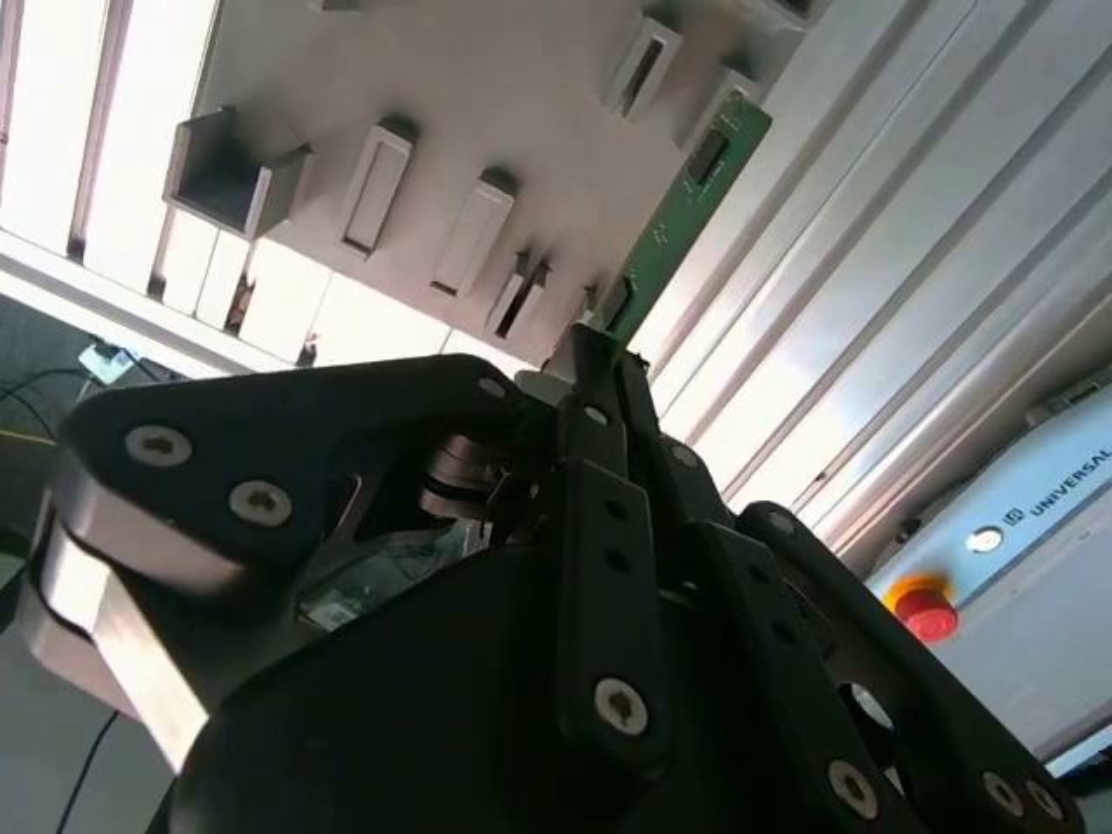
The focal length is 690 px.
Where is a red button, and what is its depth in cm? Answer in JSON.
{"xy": [925, 608], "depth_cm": 35.5}
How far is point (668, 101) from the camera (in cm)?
28.1
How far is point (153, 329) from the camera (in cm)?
35.7
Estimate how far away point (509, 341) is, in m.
0.340
